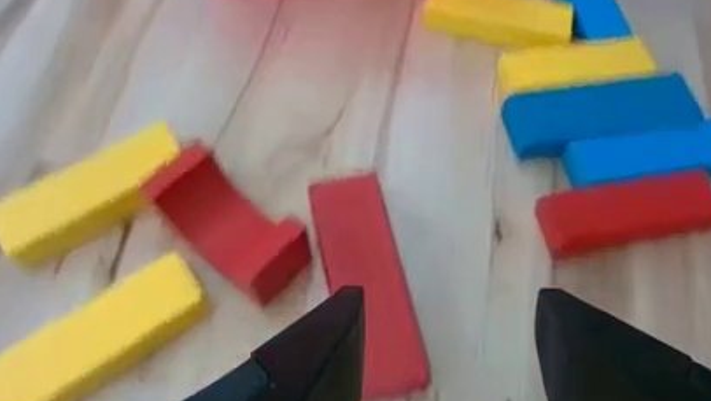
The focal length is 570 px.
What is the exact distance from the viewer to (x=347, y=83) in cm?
28.2

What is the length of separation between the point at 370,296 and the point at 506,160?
0.319 ft

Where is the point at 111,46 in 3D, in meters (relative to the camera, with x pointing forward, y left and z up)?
(0.294, 0.122, 0.077)

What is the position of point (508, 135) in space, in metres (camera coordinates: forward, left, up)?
(0.258, -0.071, 0.030)

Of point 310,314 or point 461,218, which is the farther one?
point 461,218

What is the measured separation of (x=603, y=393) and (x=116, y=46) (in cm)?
28.7

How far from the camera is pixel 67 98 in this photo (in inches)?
10.88

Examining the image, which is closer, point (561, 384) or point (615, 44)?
point (561, 384)

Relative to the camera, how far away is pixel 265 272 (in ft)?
0.671

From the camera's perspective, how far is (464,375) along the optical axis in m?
0.210

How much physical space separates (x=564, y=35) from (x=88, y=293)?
0.808 feet

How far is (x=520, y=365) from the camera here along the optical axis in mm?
212

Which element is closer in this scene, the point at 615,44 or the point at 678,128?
the point at 678,128

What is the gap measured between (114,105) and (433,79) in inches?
6.02

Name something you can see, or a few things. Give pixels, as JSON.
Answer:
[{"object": "red block", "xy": [370, 298]}]

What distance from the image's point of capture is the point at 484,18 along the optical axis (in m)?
0.285

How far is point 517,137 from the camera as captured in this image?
0.825ft

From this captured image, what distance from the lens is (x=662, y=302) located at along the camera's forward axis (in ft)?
0.734
